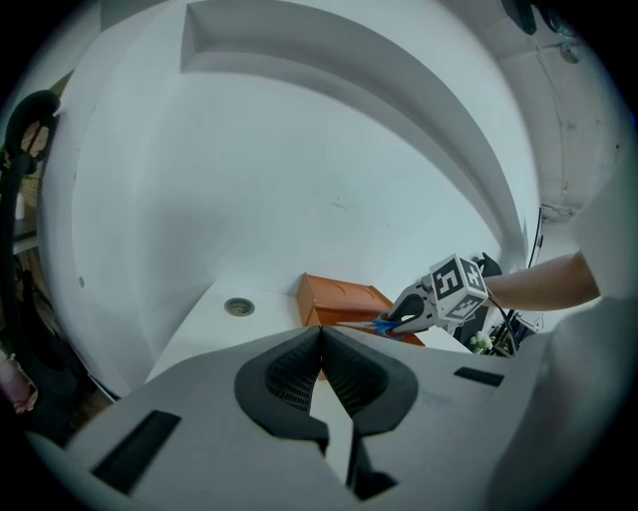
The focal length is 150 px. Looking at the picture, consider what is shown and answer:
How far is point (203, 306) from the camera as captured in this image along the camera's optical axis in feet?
0.921

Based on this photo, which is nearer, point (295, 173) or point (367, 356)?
point (367, 356)

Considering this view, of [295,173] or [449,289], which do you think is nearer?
[449,289]

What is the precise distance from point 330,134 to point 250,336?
0.528m

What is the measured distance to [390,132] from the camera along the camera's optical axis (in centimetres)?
37.9

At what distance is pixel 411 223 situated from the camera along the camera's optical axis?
1.623 feet

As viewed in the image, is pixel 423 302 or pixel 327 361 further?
pixel 423 302

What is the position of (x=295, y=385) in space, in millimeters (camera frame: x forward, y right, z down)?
(72, -16, 77)

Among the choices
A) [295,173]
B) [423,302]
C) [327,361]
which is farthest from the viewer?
[295,173]

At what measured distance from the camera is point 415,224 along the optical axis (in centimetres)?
50.1

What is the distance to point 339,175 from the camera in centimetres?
38.6

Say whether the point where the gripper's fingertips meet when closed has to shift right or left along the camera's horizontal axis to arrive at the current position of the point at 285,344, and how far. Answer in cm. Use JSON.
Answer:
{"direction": "left", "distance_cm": 2.9}

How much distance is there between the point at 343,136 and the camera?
0.355m

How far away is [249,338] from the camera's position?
0.843 feet

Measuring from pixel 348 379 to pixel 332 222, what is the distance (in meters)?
0.386

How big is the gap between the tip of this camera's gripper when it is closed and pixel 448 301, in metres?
0.183

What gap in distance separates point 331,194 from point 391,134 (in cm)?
29.7

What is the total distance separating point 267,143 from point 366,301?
0.505 m

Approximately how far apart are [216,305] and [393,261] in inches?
22.11

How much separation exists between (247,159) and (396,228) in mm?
495

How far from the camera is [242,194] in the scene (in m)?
0.342

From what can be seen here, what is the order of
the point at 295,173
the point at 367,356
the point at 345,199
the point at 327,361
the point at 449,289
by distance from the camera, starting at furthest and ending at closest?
the point at 345,199 > the point at 295,173 > the point at 449,289 > the point at 327,361 > the point at 367,356

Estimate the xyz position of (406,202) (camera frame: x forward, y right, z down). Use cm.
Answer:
(46.5, 29.1, -18.7)

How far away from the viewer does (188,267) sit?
354 millimetres

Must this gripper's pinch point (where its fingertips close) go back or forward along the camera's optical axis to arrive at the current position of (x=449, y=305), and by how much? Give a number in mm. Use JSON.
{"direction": "forward", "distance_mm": 59}

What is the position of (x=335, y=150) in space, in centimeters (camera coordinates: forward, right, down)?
(36.2, 3.7, -29.1)

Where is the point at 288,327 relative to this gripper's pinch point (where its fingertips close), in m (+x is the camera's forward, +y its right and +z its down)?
(0.216, -0.085, 0.114)
